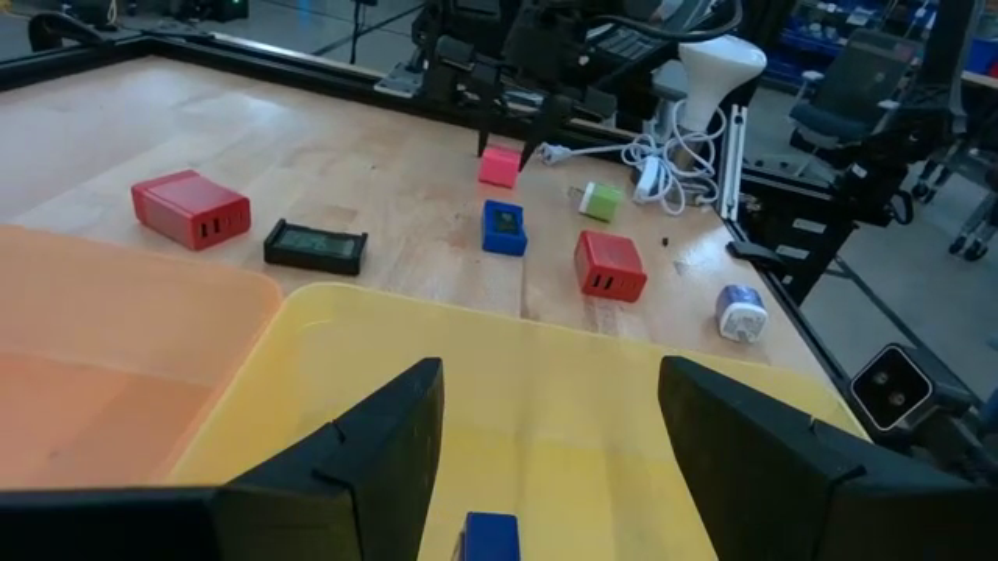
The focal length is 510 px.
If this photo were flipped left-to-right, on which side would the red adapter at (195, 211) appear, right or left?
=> right
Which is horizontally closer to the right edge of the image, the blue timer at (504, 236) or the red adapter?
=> the blue timer
